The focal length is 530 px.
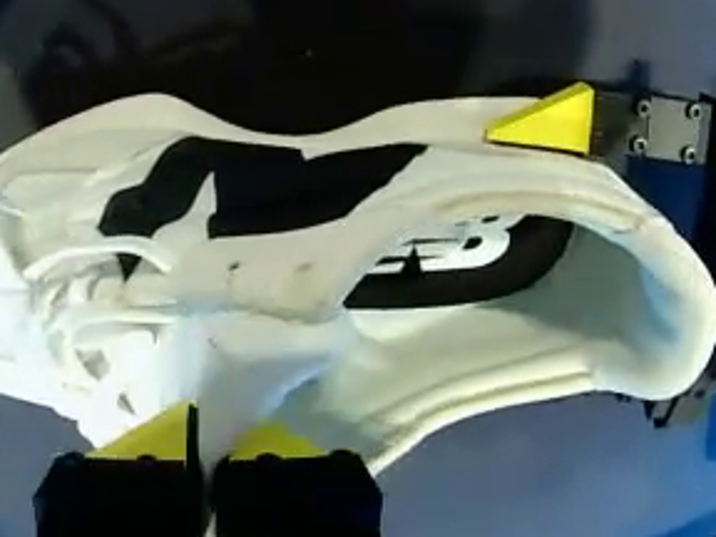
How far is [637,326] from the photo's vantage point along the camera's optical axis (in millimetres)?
143

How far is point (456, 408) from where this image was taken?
0.15 m

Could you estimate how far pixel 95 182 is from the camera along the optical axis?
5.63 inches

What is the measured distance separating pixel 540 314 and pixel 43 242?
0.17m

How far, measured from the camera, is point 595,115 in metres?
0.15

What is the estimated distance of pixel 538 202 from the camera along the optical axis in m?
0.14

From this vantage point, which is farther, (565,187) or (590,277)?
(590,277)

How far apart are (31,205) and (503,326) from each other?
0.16 metres

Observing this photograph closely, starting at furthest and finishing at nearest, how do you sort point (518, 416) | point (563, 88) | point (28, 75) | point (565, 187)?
point (518, 416) > point (563, 88) > point (28, 75) > point (565, 187)

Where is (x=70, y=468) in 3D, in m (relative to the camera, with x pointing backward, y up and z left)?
(-0.078, -0.037, 0.047)

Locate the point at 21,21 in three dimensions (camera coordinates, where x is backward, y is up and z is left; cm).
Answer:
(-16.1, 9.9, 13.1)

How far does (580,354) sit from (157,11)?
192 millimetres

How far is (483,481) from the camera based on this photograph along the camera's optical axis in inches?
11.56

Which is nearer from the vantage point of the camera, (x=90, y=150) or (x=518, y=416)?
(x=90, y=150)

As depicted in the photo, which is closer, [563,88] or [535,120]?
[535,120]

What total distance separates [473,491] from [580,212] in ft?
0.71

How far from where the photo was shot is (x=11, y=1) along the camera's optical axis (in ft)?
0.51

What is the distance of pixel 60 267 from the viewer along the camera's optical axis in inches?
5.24

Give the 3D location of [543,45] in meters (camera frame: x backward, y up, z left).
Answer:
(-0.199, 0.088, -0.083)

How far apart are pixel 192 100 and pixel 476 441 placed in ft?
0.74

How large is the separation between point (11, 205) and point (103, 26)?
3.31 inches

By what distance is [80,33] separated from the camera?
0.552 ft

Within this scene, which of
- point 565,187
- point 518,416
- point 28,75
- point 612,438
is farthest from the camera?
point 612,438
